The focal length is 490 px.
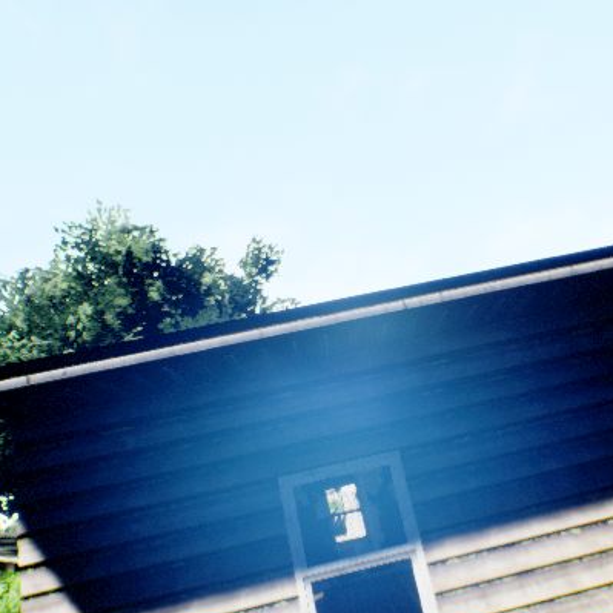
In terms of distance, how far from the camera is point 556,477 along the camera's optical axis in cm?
383

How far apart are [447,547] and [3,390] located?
11.0 feet

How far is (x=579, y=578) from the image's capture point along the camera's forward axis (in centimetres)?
354

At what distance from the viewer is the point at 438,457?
13.0 ft

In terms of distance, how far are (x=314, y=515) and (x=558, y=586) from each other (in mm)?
10296

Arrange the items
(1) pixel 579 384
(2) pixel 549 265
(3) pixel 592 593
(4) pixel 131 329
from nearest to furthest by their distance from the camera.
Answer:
(2) pixel 549 265 < (3) pixel 592 593 < (1) pixel 579 384 < (4) pixel 131 329

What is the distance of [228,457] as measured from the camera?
4102 millimetres

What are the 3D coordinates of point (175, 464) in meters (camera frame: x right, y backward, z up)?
(-1.07, -4.11, -1.34)

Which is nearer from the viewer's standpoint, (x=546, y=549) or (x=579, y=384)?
(x=546, y=549)

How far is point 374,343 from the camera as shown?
4.26 metres

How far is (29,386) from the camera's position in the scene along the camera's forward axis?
3.18 metres

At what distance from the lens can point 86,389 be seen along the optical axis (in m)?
3.90

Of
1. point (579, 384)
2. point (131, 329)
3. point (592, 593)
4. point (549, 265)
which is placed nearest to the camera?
point (549, 265)

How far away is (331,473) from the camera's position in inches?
157

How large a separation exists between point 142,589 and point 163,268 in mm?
41071

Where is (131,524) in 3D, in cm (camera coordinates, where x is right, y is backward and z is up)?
(-140, -396, -178)

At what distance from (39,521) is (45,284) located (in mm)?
40405

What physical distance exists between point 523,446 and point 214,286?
134 feet

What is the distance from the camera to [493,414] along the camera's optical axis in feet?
13.3

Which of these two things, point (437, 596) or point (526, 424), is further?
point (526, 424)

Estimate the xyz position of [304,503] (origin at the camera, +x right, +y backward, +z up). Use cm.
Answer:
(-2, -1317, -548)

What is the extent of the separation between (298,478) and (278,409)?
61 cm

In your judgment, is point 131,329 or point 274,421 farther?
point 131,329
